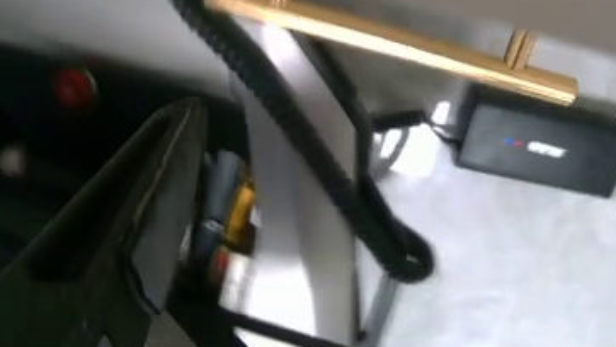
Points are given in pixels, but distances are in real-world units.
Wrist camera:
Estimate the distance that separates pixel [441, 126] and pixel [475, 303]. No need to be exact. Pixel [475, 303] lies at a distance from pixel [441, 126] of about 0.30 m.
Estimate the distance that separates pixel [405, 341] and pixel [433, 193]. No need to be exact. Pixel [433, 193] lies at a distance from pixel [405, 341] of about 0.28 m.
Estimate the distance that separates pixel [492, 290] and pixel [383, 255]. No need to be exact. Pixel [383, 255] lies at a distance from pixel [492, 290] of about 0.40 m.
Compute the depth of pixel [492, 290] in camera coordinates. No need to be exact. Along the camera's viewing axis, pixel [492, 290] is 0.82 m out.
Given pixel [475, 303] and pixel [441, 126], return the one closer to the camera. Between pixel [475, 303] and pixel [441, 126], the one more in the foreground is pixel [441, 126].
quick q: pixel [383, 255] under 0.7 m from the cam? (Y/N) Y
